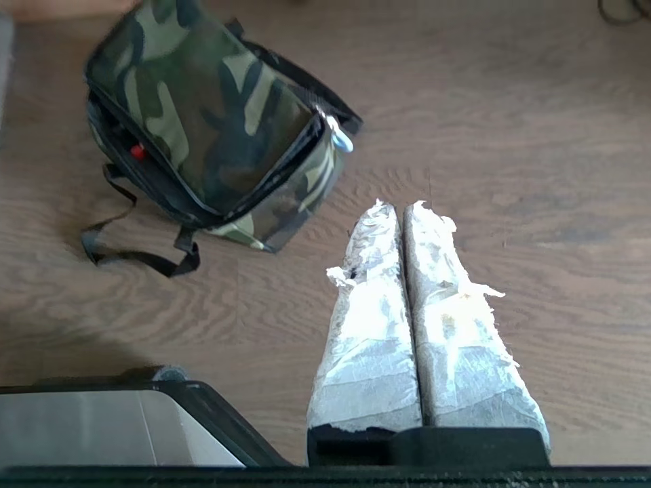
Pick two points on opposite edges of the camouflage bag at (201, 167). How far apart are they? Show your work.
Actual size ≈ 32.6 cm
Endpoints: (89, 88), (293, 233)
Size in pixels = √((293 - 89)² + (233 - 88)²) = 250 px
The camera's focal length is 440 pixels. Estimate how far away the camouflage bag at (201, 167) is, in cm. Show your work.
Depth = focal length × actual size / size in pixels = 440 × 32.6 / 250 = 57.4 cm
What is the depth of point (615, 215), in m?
0.63
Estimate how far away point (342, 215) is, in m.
0.67
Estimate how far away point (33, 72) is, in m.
0.78
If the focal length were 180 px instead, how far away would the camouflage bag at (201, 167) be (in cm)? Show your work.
Depth = focal length × actual size / size in pixels = 180 × 32.6 / 250 = 23.5 cm
